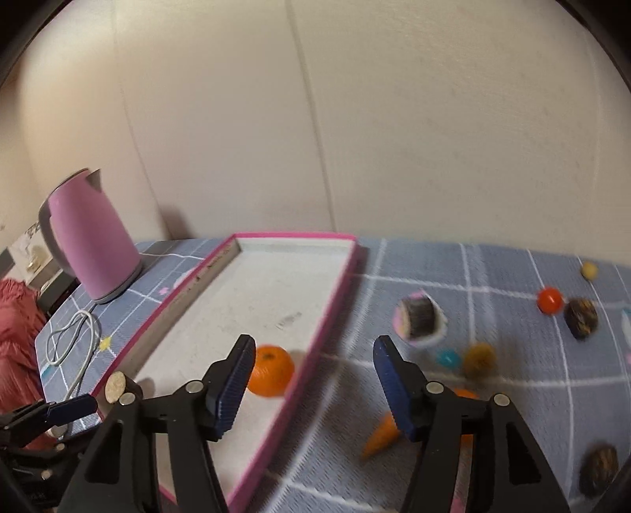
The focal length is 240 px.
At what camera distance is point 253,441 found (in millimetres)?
138

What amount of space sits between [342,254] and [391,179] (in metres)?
0.110

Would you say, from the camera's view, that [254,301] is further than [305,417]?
Yes

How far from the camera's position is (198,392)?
69mm

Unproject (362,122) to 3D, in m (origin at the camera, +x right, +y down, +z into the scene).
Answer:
(0.056, -0.174, 0.234)

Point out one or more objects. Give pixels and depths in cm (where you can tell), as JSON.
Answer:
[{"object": "dark roll", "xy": [418, 318], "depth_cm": 16.8}, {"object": "round beige slice", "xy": [115, 388]}, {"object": "pink-rimmed white tray", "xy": [335, 276]}, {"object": "carrot", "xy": [381, 434], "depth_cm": 12.1}, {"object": "orange mandarin", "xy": [272, 370], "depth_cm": 15.0}, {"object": "pink kettle", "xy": [89, 237]}]

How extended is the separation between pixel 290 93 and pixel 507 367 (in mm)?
360

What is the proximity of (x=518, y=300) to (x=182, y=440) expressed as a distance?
27.6cm

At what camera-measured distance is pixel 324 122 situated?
248 mm

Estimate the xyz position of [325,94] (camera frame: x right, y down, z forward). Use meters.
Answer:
(0.014, -0.209, 0.225)

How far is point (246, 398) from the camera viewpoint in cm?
16.7

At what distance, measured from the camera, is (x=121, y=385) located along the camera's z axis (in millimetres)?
153

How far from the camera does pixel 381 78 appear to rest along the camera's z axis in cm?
19.2

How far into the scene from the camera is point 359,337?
19.7 centimetres

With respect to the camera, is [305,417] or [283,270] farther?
[283,270]

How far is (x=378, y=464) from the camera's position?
4.46 inches

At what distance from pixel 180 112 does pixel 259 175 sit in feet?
0.623

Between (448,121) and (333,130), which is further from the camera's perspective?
(333,130)
